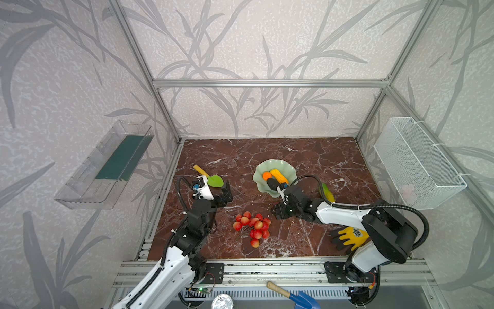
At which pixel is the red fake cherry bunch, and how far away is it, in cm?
(257, 228), 78.3 cm
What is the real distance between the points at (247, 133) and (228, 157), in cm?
22.3
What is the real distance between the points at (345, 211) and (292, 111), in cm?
72.5
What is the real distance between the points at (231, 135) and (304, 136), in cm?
49.4
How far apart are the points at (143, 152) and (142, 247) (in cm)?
43.5
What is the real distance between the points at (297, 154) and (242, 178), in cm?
37.1
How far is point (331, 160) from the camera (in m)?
1.137
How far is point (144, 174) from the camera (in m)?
0.932
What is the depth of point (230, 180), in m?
1.037
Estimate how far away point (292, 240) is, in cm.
84.1
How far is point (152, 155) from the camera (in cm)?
100.5
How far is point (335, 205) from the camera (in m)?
0.587
